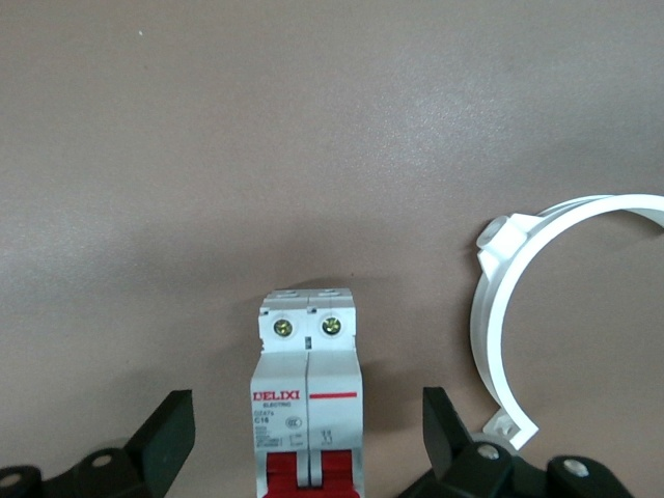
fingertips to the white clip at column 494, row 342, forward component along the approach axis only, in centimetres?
0.9 cm
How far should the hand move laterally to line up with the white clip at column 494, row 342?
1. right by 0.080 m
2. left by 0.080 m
1. right by 0.080 m
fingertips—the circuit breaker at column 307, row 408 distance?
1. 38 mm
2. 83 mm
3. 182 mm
1. 38 mm
